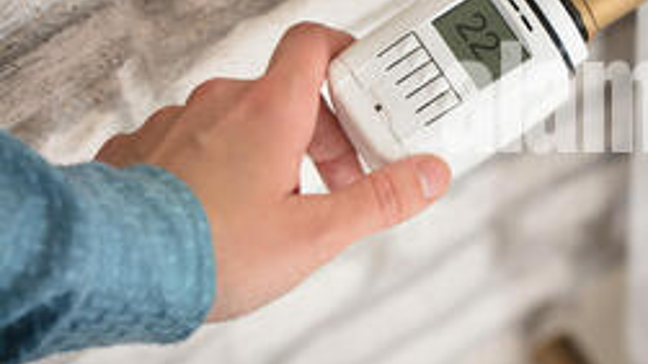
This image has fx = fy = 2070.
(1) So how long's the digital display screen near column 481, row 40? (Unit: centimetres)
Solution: 2.8
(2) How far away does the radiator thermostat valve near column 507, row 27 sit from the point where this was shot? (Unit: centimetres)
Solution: 70.2
